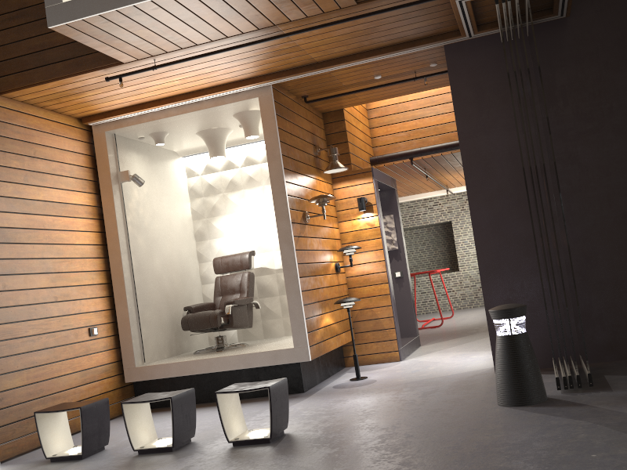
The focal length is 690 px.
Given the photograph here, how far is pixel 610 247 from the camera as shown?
5.92m

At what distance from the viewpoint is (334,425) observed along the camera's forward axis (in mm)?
5017

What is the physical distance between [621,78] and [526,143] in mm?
1588

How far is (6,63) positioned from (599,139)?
205 inches

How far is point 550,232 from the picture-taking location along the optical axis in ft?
19.2

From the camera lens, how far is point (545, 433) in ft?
12.8

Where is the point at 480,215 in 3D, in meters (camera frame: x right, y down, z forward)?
(1.53, -0.18, 6.27)

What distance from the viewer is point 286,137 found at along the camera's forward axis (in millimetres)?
6978

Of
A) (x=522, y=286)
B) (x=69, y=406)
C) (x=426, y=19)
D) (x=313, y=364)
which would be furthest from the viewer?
(x=313, y=364)

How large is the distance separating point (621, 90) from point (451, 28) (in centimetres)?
157

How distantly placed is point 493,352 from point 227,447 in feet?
8.67

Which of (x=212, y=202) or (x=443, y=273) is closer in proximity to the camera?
(x=212, y=202)

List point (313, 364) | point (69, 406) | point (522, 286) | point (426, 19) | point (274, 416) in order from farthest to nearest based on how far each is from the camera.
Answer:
point (313, 364), point (522, 286), point (426, 19), point (69, 406), point (274, 416)

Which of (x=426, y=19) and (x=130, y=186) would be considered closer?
(x=426, y=19)

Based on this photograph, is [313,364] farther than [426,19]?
Yes

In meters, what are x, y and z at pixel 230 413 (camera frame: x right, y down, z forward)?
(-0.60, 1.28, 4.98)

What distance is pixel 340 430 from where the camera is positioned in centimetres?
483

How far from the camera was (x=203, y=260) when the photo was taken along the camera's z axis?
347 inches

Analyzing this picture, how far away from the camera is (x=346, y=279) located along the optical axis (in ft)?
27.2

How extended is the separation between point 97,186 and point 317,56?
2758 mm

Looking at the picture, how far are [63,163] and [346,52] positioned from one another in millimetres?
2966

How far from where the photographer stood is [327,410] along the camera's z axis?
5643mm

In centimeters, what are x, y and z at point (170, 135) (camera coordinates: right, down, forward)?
(-159, -111, 785)
